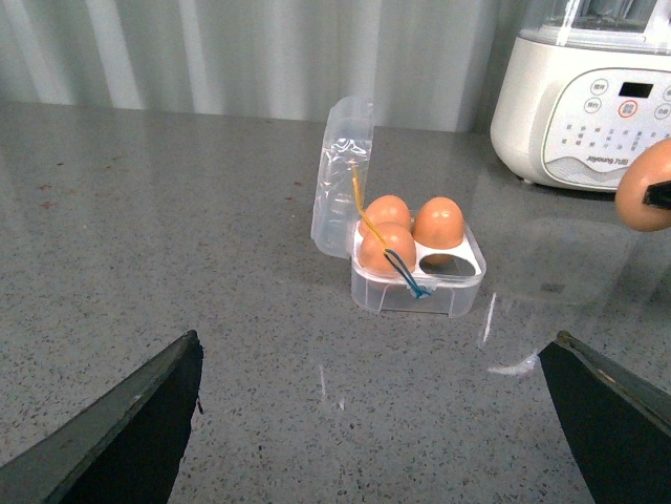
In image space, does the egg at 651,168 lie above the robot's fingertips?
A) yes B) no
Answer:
A) yes
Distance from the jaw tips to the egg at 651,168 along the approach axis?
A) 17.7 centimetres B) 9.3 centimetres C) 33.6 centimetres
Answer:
A) 17.7 centimetres
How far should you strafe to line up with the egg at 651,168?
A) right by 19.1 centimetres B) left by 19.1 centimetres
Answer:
A) right by 19.1 centimetres
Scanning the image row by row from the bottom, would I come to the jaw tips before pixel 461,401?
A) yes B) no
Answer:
B) no
